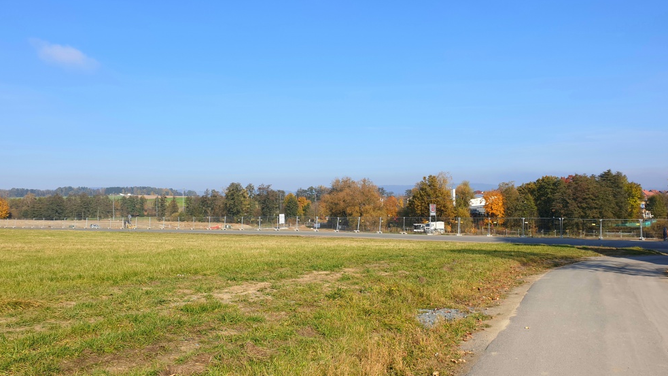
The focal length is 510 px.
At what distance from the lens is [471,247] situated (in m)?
31.9

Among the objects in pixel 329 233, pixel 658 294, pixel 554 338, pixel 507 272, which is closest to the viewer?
pixel 554 338

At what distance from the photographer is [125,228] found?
2964 inches

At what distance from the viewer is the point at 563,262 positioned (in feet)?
78.9

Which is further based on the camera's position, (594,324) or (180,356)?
(594,324)

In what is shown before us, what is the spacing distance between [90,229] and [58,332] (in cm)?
7143

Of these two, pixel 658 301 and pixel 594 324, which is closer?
pixel 594 324

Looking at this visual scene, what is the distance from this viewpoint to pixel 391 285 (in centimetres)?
1376

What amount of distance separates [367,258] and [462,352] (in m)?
14.5

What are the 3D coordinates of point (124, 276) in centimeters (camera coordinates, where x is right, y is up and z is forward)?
(-597, -252, 1463)

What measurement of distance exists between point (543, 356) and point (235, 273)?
1058cm

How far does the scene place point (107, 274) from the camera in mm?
14959

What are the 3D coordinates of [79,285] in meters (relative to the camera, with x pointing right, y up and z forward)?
(-6.31, -2.42, 12.70)

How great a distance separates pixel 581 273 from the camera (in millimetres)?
18192

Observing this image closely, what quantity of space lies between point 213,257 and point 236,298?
10358mm

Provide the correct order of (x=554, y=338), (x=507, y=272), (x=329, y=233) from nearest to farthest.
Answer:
(x=554, y=338), (x=507, y=272), (x=329, y=233)

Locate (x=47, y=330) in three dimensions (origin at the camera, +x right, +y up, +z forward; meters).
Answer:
(-4.43, -2.21, 7.94)

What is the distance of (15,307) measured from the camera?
32.0 ft

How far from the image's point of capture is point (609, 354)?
7.34 m

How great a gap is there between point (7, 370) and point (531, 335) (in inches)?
298

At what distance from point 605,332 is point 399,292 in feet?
17.0

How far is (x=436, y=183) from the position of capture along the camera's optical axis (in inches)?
3046

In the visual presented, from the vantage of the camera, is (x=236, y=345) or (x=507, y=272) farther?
(x=507, y=272)
